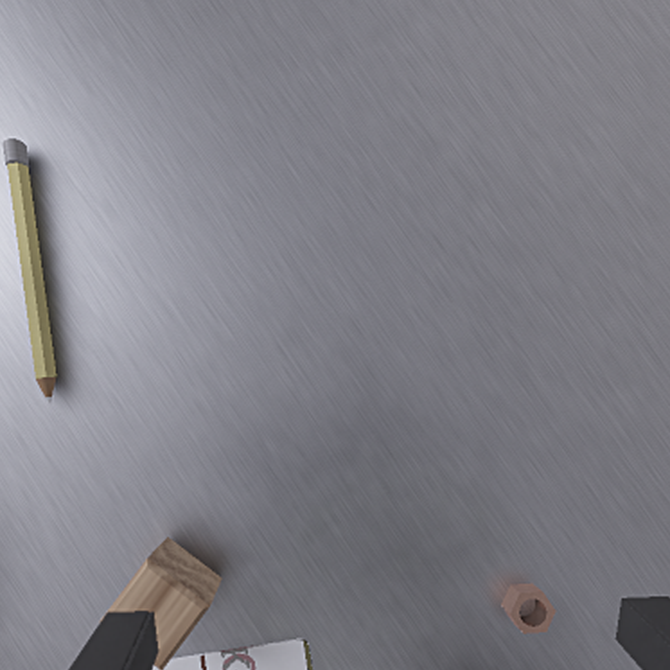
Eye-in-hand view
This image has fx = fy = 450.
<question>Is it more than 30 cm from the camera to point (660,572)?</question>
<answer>No</answer>
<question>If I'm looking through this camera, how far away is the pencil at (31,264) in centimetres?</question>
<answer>~14.5 cm</answer>
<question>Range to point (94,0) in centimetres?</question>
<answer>~16.7 cm</answer>
